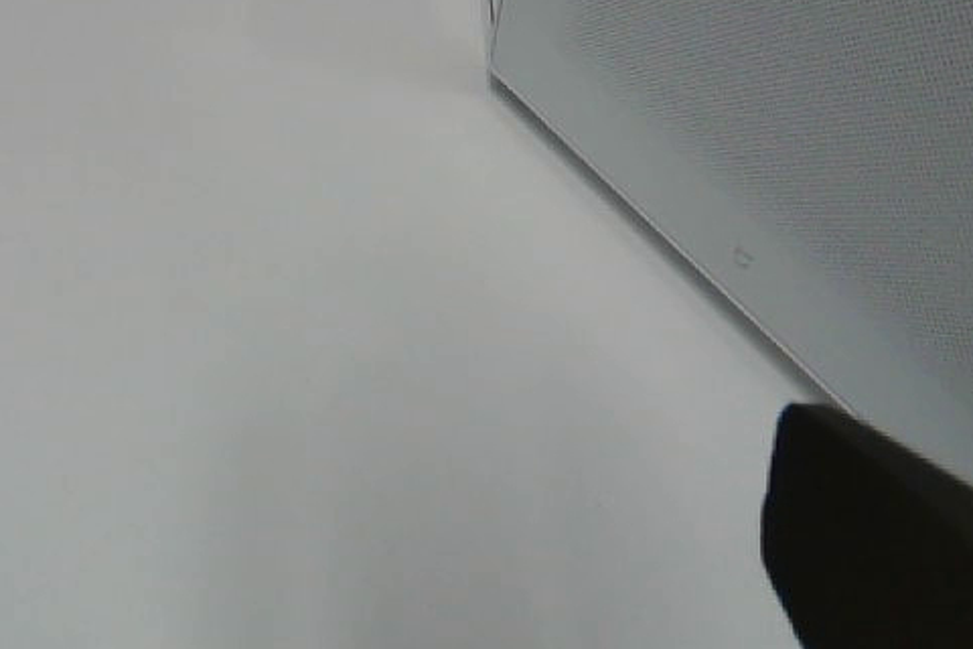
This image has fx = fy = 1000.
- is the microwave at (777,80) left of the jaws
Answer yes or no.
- No.
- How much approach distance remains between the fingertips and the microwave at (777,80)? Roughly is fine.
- 26 cm.
